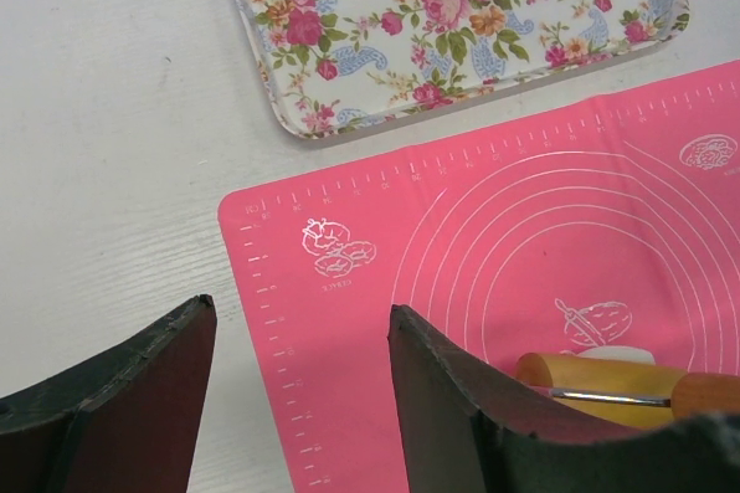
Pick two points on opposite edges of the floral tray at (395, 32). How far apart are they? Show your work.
Real span ≈ 26.7 cm
Edge pixels: (252, 43), (652, 43)
Apparent span = 652 - 252 = 400 px
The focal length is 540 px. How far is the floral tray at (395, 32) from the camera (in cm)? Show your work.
Depth = focal length * real span / apparent span = 540 * 26.7 / 400 = 36.0 cm
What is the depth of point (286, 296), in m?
0.325
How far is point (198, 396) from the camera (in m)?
0.134
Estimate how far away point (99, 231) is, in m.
0.316
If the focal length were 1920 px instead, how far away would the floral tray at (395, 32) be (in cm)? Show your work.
Depth = focal length * real span / apparent span = 1920 * 26.7 / 400 = 128.2 cm
